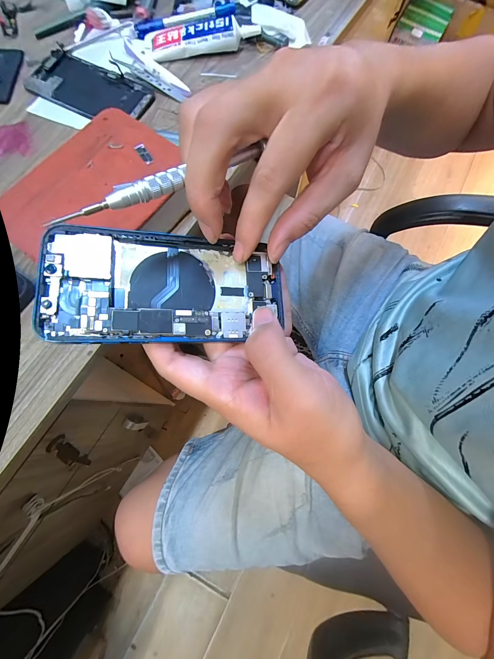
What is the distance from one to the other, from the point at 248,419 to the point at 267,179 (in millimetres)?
133

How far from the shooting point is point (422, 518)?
0.213 meters

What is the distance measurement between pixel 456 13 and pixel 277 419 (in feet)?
5.711

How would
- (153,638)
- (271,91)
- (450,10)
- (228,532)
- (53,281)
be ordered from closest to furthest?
(271,91)
(53,281)
(228,532)
(153,638)
(450,10)

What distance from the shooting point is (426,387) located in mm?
255

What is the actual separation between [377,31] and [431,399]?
1.305 metres

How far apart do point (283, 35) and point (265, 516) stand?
0.592 metres

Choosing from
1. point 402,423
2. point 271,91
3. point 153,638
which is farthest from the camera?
point 153,638

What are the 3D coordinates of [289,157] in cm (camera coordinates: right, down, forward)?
(2.2, -9.1, 14.7)

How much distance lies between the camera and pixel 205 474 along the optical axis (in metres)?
0.380

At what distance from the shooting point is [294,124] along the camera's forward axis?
0.469ft

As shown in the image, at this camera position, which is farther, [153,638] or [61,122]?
[153,638]

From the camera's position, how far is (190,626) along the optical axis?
804 mm

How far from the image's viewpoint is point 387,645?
395mm

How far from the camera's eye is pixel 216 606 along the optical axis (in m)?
0.821

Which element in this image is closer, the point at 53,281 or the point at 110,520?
the point at 53,281

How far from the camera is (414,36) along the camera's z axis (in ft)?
3.401

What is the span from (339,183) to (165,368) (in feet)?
0.512

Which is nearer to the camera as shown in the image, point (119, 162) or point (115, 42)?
point (119, 162)

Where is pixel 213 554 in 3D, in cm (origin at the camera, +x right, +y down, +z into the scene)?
(-4.2, 28.0, 34.6)

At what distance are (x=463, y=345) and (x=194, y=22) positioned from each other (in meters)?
0.463

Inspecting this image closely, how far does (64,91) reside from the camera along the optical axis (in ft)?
1.069

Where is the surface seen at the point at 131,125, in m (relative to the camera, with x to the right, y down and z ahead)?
(-0.111, -0.195, 0.265)
